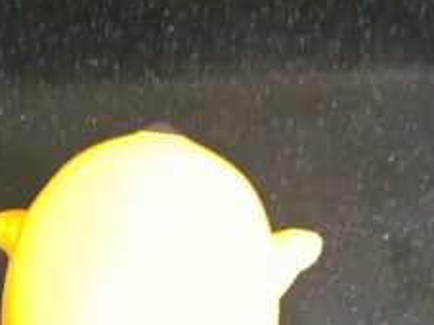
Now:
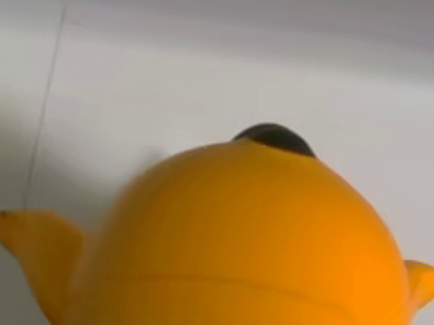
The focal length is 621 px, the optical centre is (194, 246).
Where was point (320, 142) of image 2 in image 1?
out of view
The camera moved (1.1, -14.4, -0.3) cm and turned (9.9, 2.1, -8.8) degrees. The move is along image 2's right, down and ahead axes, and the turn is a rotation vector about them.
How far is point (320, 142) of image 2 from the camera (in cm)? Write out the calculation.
In image 1: out of view, so can't triangulate
Depth by eye ≈ 26.7 cm
